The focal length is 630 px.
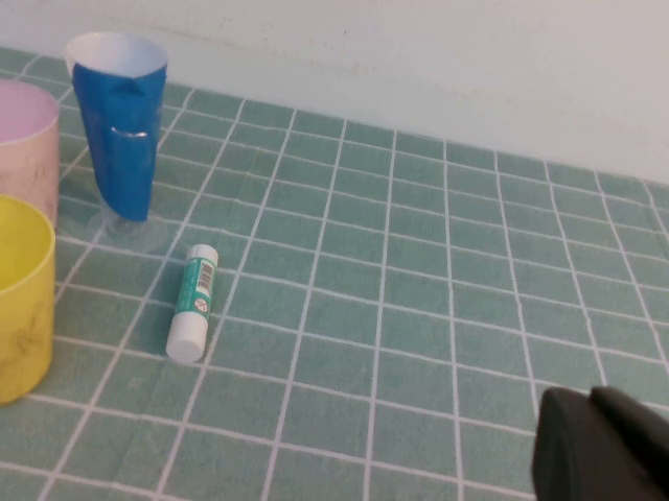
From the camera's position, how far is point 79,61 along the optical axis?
0.378 metres

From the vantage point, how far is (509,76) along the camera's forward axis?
0.597 metres

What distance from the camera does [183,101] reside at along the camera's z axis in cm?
60.3

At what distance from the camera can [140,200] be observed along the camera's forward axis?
0.431m

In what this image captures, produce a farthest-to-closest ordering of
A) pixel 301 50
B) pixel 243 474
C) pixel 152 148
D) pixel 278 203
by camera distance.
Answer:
pixel 301 50 → pixel 278 203 → pixel 152 148 → pixel 243 474

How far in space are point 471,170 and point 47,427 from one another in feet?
1.422

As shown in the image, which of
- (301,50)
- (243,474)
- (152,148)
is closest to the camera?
(243,474)

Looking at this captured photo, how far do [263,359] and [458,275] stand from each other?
0.584 ft

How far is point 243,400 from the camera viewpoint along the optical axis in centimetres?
36.3

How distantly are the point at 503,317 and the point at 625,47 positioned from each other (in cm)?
29.3

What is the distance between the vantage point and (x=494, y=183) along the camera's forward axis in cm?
59.9

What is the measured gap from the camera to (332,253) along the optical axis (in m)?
0.478

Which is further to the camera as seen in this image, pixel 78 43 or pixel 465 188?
pixel 465 188

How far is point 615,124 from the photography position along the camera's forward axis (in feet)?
2.035

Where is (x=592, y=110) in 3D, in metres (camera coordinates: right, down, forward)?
(0.255, -0.145, 0.612)

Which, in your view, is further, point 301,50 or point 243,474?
point 301,50

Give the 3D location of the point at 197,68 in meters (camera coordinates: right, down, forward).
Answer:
(-0.127, -0.188, 0.620)

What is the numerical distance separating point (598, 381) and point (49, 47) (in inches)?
22.42

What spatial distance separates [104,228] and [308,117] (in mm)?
255

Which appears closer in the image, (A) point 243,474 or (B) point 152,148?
(A) point 243,474

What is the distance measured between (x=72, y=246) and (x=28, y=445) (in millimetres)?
153

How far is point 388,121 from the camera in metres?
0.640

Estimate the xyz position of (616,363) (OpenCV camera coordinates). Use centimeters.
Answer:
(20.3, 7.3, 44.6)
